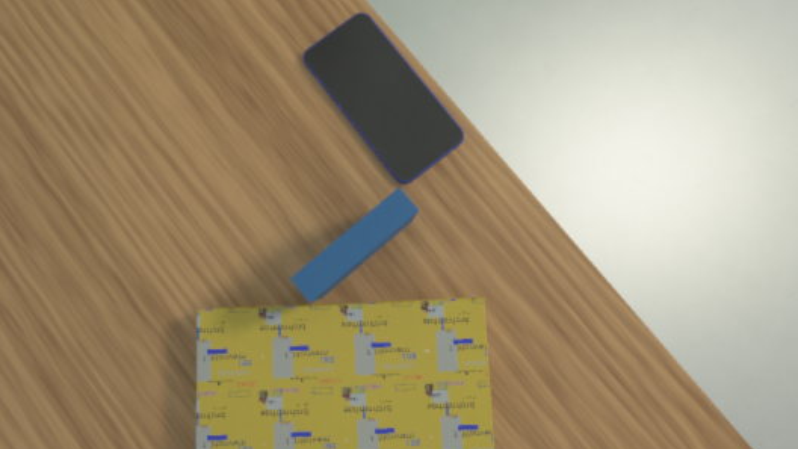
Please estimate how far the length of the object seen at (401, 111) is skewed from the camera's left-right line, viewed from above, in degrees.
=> 52 degrees
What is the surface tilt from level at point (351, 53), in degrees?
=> 0 degrees
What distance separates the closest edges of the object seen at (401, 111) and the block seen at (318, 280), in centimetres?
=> 1.8 cm
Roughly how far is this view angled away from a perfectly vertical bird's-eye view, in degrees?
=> 6 degrees
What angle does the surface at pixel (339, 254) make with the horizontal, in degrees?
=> 0 degrees
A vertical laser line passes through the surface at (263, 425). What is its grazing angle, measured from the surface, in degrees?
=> 90 degrees
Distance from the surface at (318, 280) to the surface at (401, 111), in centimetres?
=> 18.7 cm
